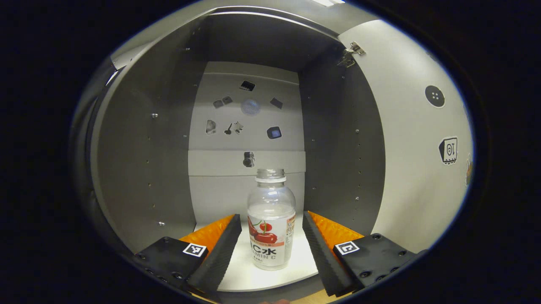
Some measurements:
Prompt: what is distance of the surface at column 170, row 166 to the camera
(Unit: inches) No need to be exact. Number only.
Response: 8

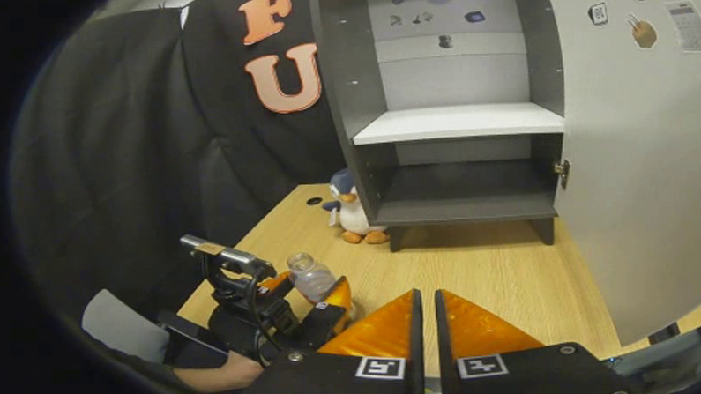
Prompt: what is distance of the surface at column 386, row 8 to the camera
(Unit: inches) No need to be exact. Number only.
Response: 25

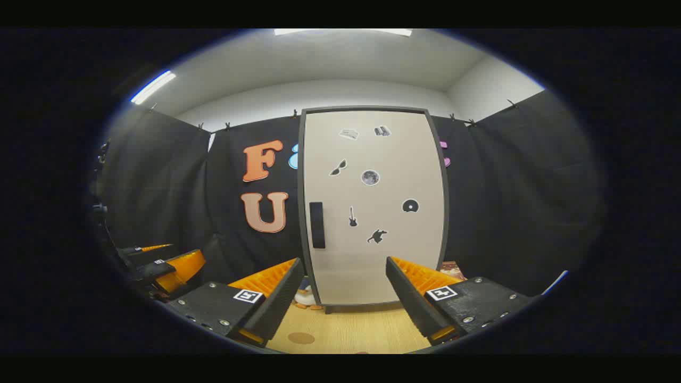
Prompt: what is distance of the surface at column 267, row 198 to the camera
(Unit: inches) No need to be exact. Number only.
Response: 39

